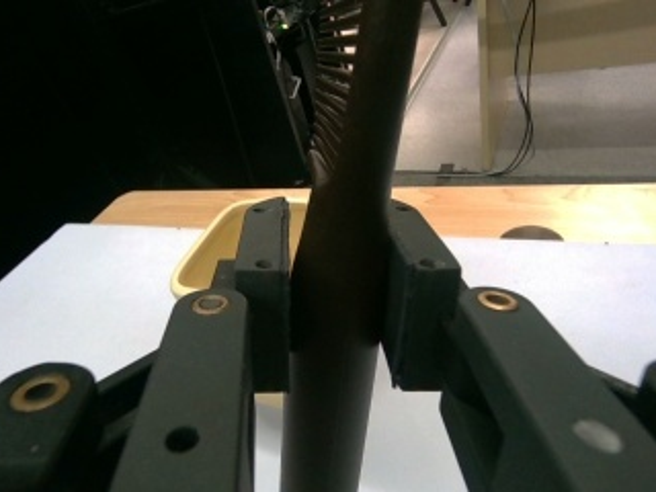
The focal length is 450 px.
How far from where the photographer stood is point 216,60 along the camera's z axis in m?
1.296

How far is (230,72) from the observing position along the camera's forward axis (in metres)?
1.333

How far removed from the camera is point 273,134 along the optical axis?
1482 millimetres

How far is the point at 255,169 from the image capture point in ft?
5.120

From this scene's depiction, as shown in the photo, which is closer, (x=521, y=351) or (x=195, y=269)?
(x=521, y=351)

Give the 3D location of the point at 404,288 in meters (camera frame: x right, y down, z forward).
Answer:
(0.014, 0.008, 0.081)

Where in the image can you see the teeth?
[333,93]

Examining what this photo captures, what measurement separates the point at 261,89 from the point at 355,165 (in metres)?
1.399

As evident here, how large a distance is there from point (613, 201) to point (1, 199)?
1.227m

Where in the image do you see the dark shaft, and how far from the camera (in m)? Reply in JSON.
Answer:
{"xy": [345, 298], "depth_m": 0.089}

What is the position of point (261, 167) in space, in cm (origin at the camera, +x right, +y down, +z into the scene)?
(-23.6, -27.7, 155.6)

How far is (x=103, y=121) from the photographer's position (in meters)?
1.298

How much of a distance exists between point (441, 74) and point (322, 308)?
251.6cm

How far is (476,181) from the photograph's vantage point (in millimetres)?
1569

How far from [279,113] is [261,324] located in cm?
143.8

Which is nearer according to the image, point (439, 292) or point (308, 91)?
point (439, 292)

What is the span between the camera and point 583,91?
186.6 cm

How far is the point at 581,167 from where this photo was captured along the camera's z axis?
149.9 cm
